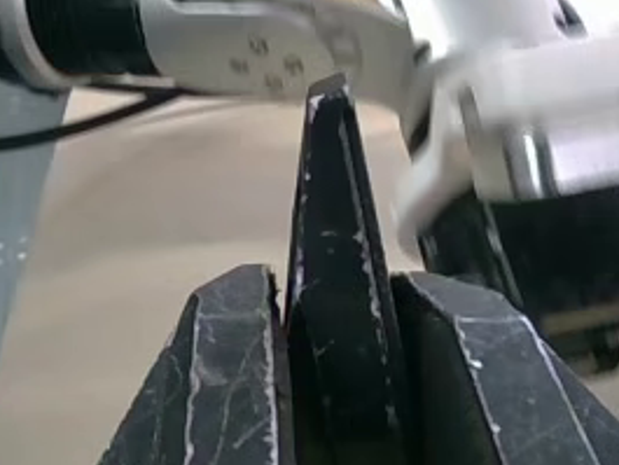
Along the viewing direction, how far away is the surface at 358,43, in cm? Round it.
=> Measured from the camera, the surface at 358,43 is 26cm away.
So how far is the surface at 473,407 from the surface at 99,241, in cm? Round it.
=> The surface at 473,407 and the surface at 99,241 sit about 29cm from each other.
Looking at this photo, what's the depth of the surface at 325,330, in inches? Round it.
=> Relative to the camera, the surface at 325,330 sits at a depth of 3in.
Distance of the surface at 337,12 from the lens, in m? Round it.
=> Measured from the camera, the surface at 337,12 is 0.26m away.
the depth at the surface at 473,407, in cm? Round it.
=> Along the camera's viewing axis, the surface at 473,407 is 7cm out.
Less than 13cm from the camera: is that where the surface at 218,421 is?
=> yep
